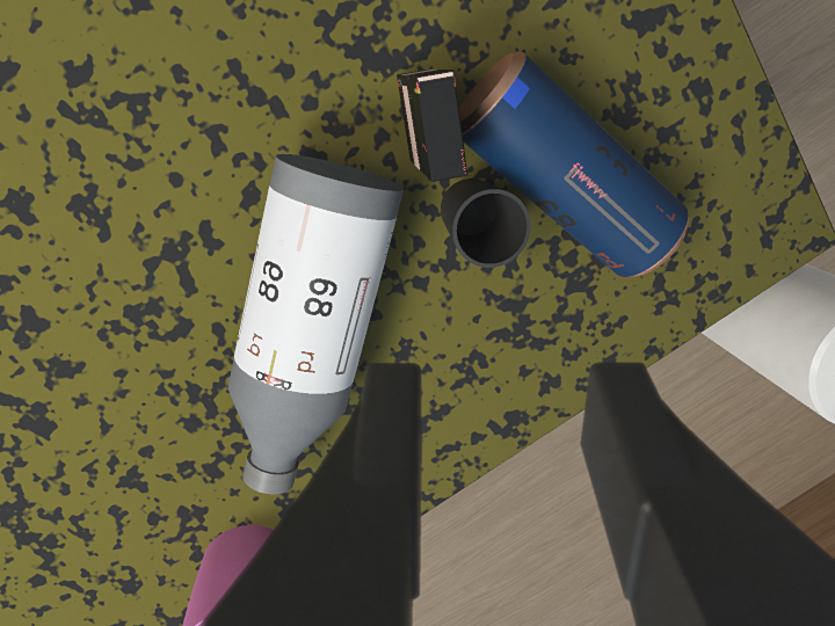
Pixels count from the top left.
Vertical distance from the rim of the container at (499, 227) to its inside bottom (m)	0.054 m
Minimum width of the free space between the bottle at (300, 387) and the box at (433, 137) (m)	0.013 m
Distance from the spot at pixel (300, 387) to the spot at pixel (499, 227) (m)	0.142 m
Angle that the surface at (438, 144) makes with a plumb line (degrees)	90 deg
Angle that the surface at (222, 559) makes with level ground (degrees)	87 deg
